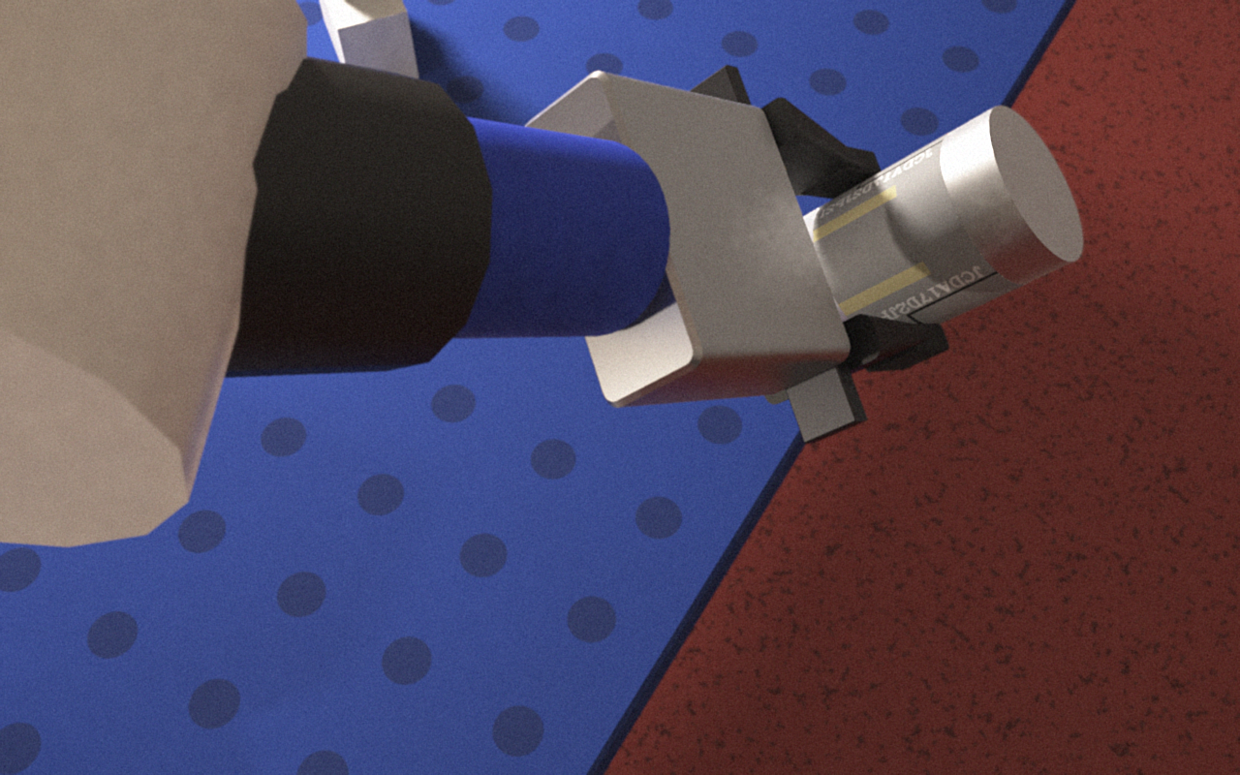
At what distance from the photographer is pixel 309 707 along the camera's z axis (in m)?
0.48

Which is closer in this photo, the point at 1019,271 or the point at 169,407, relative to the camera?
the point at 169,407

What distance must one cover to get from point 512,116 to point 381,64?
0.07 m

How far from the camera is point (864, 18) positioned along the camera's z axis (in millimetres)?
685

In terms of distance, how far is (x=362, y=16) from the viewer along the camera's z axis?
61.8 cm

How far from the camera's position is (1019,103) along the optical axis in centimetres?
180.7

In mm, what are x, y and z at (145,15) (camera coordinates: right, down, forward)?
(-62, -48, 162)

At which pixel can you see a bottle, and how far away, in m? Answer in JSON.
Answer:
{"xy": [949, 225], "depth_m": 0.336}

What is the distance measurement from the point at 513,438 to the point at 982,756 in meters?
0.96

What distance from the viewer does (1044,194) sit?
0.34 m

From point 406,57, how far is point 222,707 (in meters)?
0.34

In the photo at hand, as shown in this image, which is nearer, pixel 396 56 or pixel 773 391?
pixel 773 391

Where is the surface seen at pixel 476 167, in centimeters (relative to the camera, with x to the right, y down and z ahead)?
(-2.4, -3.8, 21.2)

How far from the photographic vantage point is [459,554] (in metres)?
0.52

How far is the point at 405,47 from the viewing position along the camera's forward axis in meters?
0.64

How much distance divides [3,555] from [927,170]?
0.40 meters

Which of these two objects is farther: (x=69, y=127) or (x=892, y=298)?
(x=892, y=298)

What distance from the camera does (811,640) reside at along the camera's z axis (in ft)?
4.54
